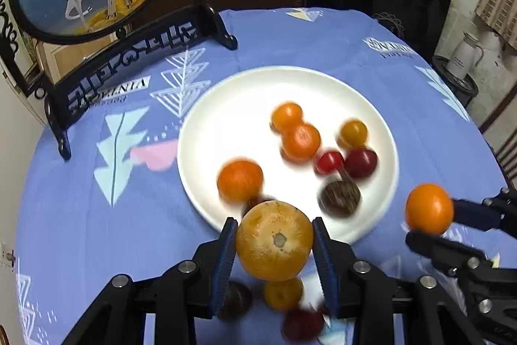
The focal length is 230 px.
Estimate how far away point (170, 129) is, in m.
0.293
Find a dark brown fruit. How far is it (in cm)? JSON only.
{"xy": [238, 296], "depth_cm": 17.6}
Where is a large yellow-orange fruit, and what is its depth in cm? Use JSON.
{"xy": [275, 234], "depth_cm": 10.5}
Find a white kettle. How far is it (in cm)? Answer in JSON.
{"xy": [454, 64], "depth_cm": 91.8}
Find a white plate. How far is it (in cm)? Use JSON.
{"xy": [225, 126], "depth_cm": 28.4}
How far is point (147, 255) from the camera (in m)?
0.207
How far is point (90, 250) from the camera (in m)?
0.199
